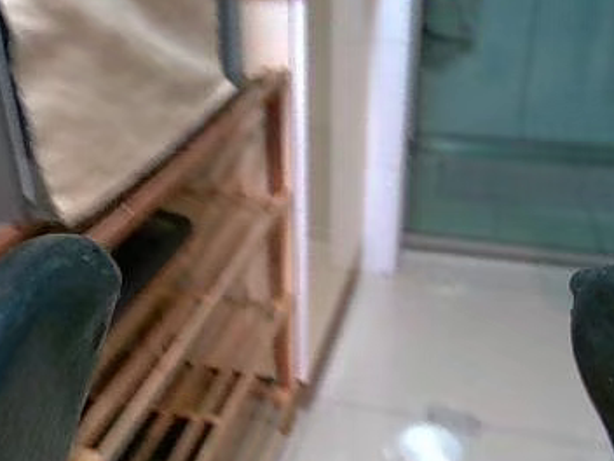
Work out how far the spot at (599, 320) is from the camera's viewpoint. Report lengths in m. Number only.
0.094
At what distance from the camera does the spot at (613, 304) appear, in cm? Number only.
9.1
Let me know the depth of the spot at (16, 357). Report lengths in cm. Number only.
6.9
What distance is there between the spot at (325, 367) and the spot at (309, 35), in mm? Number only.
643
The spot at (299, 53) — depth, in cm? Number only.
92.0
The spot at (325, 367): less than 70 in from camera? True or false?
true
